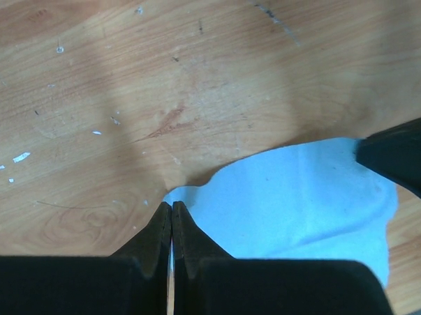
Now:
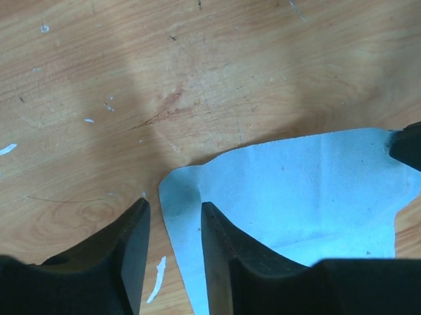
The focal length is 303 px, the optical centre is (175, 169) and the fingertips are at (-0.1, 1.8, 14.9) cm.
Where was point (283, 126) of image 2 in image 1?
[278, 142]
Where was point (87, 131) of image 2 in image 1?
[95, 142]
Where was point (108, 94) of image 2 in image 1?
[115, 109]
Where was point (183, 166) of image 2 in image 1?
[183, 178]
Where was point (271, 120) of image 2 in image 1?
[268, 136]
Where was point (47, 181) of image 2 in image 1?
[56, 188]
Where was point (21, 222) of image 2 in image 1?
[30, 226]
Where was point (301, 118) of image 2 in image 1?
[295, 135]
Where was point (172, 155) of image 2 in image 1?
[173, 166]
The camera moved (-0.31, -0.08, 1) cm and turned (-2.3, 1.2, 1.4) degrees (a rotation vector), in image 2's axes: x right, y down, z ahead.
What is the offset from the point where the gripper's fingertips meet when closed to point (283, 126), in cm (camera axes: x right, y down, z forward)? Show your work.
Same point in image 1: (278, 142)
Lens distortion: small
With the camera's turn undone = (278, 142) rotated by (2.3, -1.2, -1.4) degrees = (271, 127)
Disparity in x = 271 - 283 = -12 px
Pixels from centre = 271 - 175 = 96 px
Depth = (focal length * move right - pixels from centre * move ahead) / disparity = (303 * (-0.31) - 96 * 1) / (-12) = (-93.93 - 96) / (-12) = -189.93 / (-12) = 15.8 cm
Right of the camera = (x - centre x) * depth / focal length = (283 - 175) * 15.8 / 303 = 5.6 cm
Down from the camera = (y - centre y) * depth / focal length = (126 - 169) * 15.8 / 303 = -2.2 cm
From the fingertips = (right, down, depth) - fingertips = (5.6, -2.2, 15.8) - (-0.1, 1.8, 14.9) = (5.7, -4.0, 0.9) cm
Is that point where the fingertips would close? no
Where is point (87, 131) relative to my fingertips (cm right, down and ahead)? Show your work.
Same point in image 1: (95, 142)
Lens distortion: small
With the camera's turn undone = (95, 142) rotated by (2.3, -1.2, -1.4) degrees = (87, 132)
Disparity in y = 132 - 131 = 1 px, too small to triangulate
Depth by eye ~ 13.8 cm
Right of the camera = (x - centre x) * depth / focal length = (87 - 175) * 13.8 / 303 = -4.0 cm
Down from the camera = (y - centre y) * depth / focal length = (131 - 169) * 13.8 / 303 = -1.7 cm
From the fingertips = (right, down, depth) - fingertips = (-4.0, -1.7, 13.8) - (-0.1, 1.8, 14.9) = (-3.9, -3.5, -1.1) cm
Is that point where the fingertips would close? no
